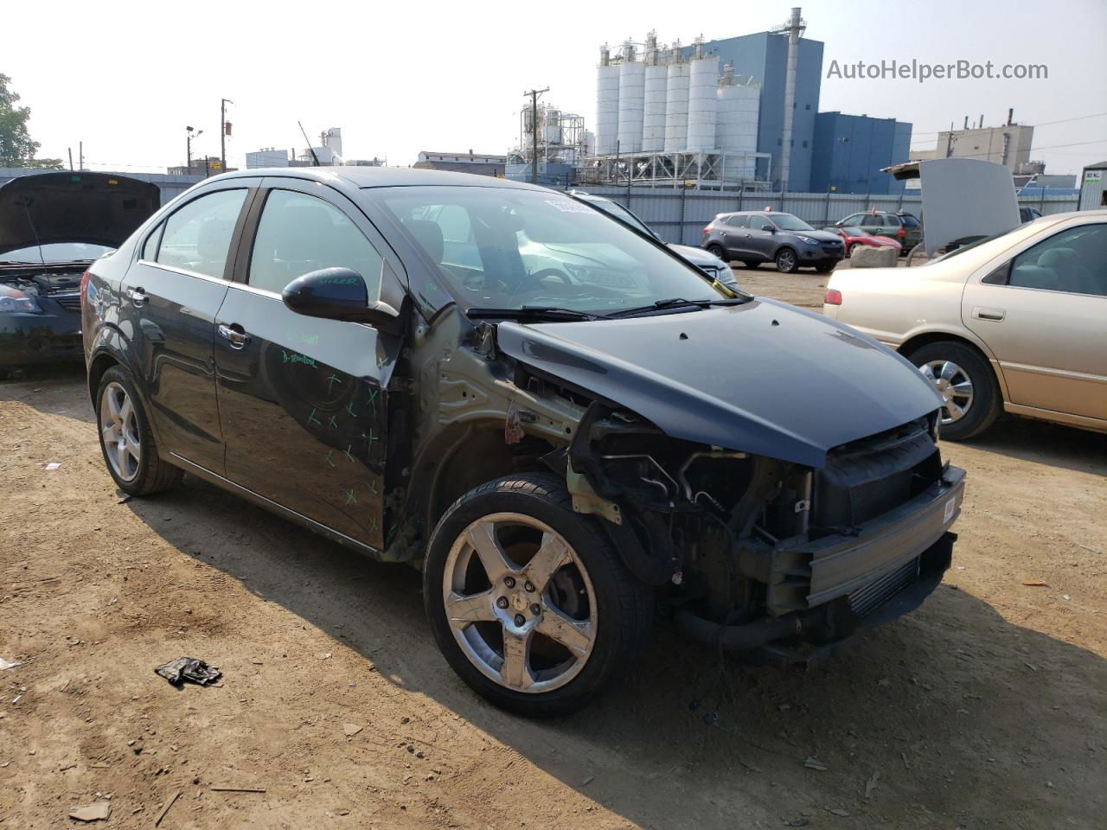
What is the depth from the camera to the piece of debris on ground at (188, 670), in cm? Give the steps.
Opposite edges: (156, 673), (219, 669)
Actual size across the line of sight: about 22.7 cm
Size in pixels = sqrt((219 - 156)^2 + (673 - 669)^2) = 63 px
Focal length: about 890 px
Depth = focal length * actual size / size in pixels = 890 * 22.7 / 63 = 320.7 cm
